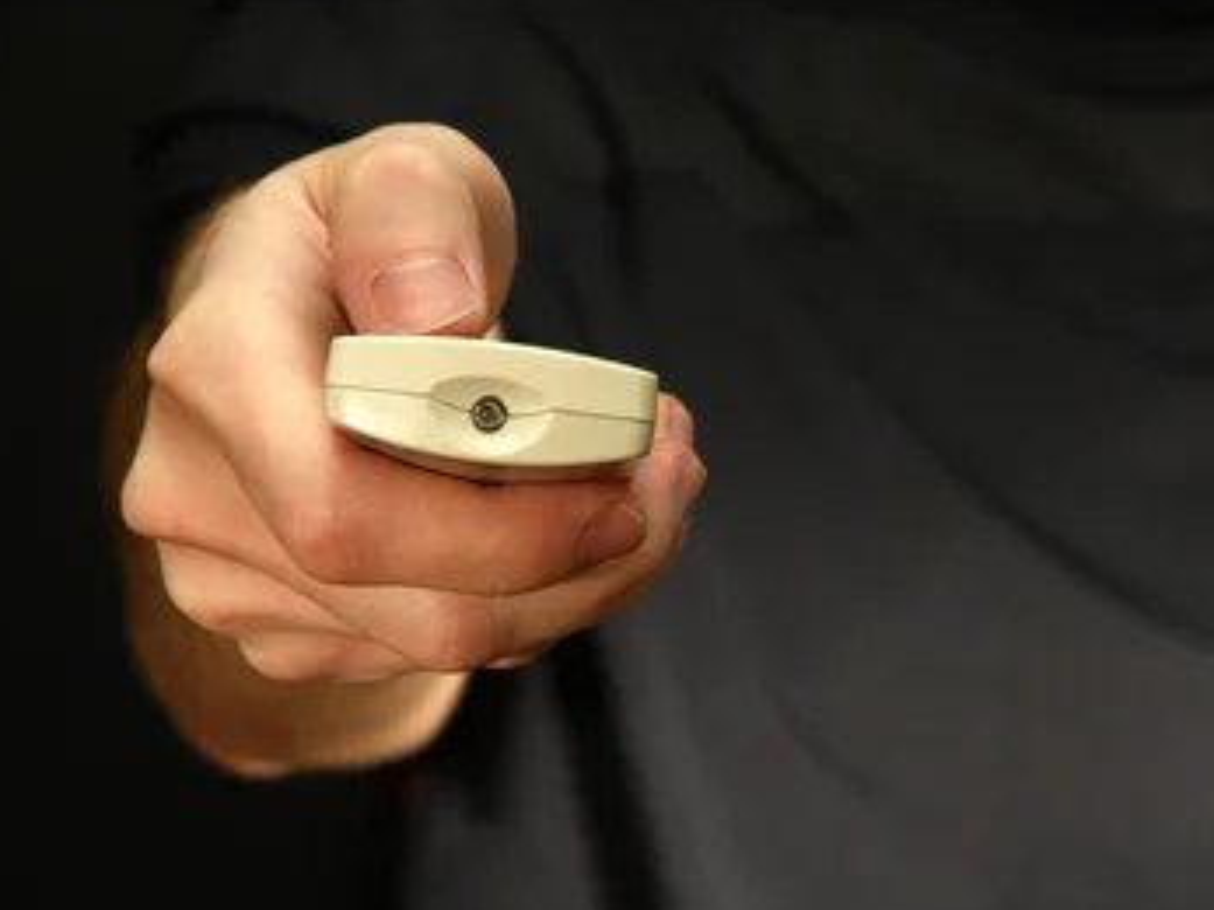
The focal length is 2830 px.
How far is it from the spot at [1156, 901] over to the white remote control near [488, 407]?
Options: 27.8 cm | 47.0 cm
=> 27.8 cm
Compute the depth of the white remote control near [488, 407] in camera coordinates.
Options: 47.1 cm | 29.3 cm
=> 47.1 cm
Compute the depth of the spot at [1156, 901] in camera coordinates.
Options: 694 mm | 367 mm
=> 694 mm
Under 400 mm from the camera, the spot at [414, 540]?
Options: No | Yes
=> No
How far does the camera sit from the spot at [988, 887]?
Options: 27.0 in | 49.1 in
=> 27.0 in
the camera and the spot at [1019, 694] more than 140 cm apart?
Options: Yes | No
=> No
